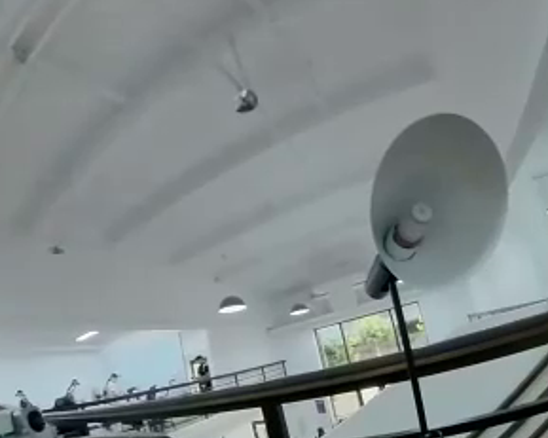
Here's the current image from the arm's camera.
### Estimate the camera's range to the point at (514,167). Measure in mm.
2180

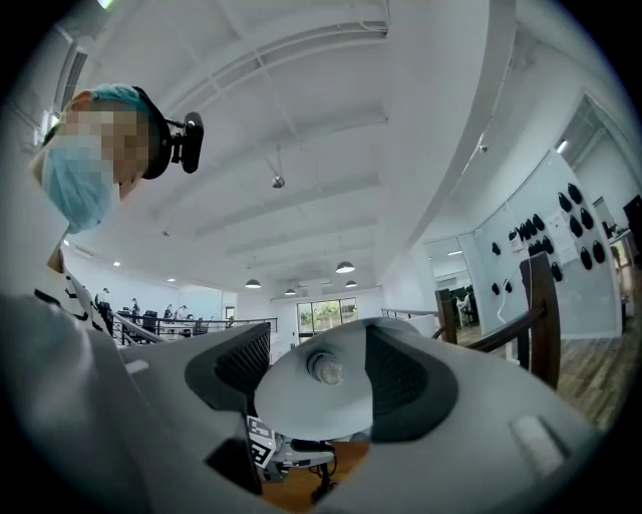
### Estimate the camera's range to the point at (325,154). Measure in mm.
2402

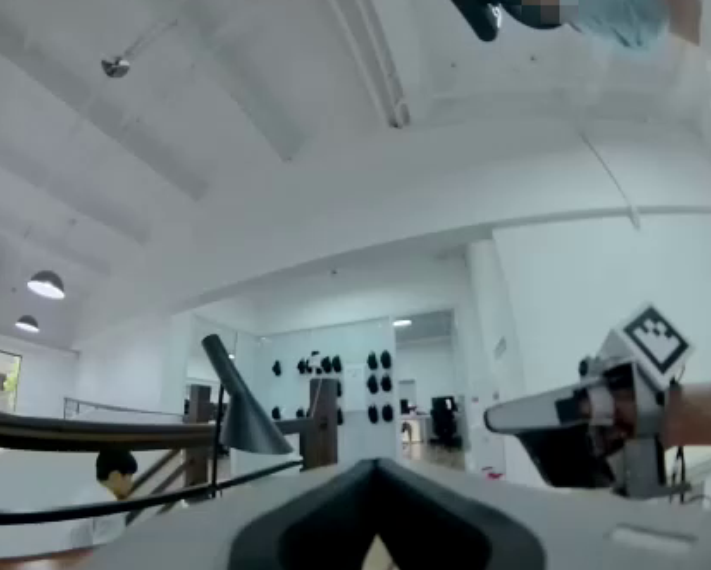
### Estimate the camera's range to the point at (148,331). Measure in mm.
3200

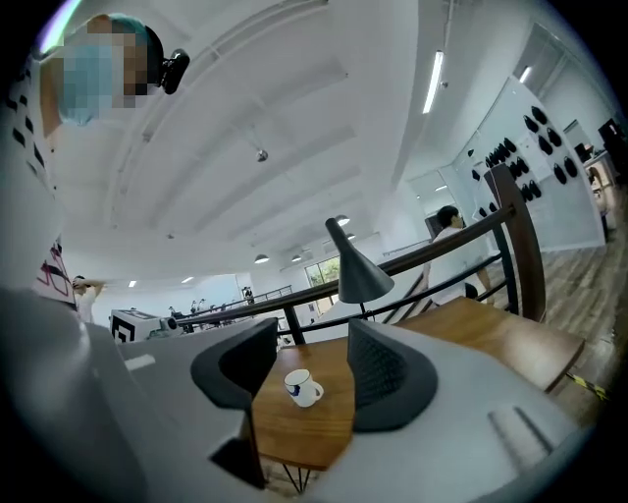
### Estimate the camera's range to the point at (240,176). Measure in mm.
3094

